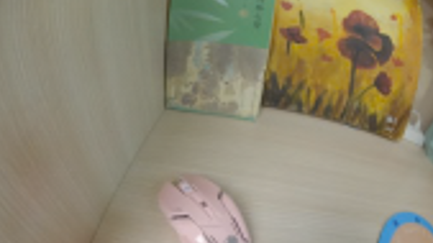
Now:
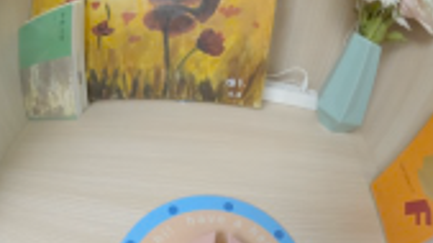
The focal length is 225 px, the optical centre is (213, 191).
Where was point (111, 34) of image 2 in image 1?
[303, 44]
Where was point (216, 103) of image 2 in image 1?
[373, 133]
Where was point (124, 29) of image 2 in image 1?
[317, 44]
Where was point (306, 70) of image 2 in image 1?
[419, 113]
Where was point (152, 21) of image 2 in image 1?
[345, 48]
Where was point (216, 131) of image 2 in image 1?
[387, 159]
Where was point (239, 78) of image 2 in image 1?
[395, 117]
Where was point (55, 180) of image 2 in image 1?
[277, 190]
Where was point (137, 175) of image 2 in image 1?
[361, 192]
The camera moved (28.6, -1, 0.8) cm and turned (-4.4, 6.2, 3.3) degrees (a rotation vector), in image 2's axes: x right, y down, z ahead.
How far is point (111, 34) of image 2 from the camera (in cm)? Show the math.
In image 1: (303, 44)
Lens distortion: too large to triangulate
Estimated depth: about 28.7 cm
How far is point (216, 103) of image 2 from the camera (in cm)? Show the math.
In image 1: (373, 133)
Lens distortion: too large to triangulate
Estimated depth: about 39.0 cm
